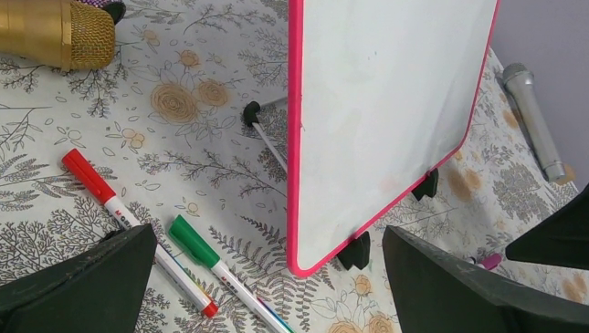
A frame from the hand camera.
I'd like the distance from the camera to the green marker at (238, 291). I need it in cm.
The distance between the lens and the green marker at (238, 291) is 26 centimeters.

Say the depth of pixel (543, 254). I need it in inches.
In this image, the depth of pixel (543, 254) is roughly 13 inches.

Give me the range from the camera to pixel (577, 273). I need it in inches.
Pixel (577, 273) lies at roughly 23 inches from the camera.

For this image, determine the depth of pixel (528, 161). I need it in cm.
Looking through the camera, pixel (528, 161) is about 66 centimeters away.

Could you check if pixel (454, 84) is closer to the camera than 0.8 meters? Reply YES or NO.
YES

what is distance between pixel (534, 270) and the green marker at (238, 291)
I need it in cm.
Pixel (534, 270) and the green marker at (238, 291) sit about 43 centimeters from each other.

